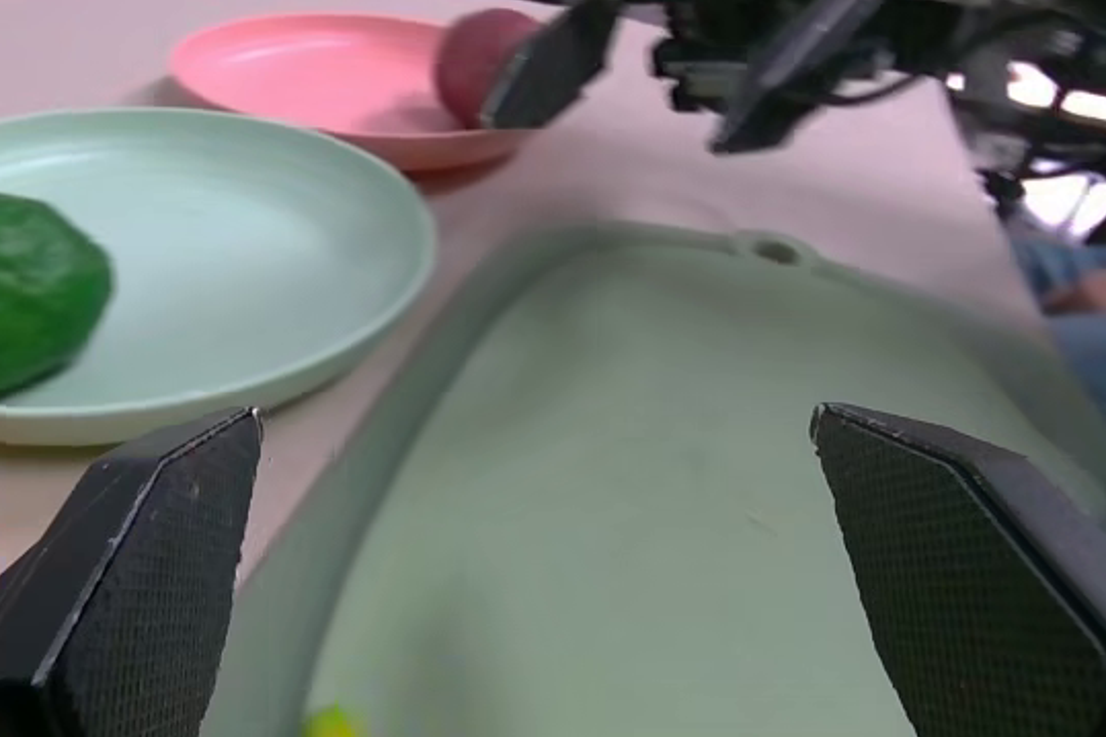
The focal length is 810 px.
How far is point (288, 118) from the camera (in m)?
0.397
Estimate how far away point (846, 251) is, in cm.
34.1
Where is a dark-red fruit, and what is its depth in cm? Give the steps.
Pixel: (479, 62)
Opposite edges: (446, 107), (504, 8)
Size in the image = sqrt((504 - 446)^2 + (107 - 8)^2) = 115 px
True size ≈ 5.3 cm
Depth = focal length * true size / size in the image = 810 * 5.3 / 115 = 37.3 cm
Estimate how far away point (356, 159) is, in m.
0.313
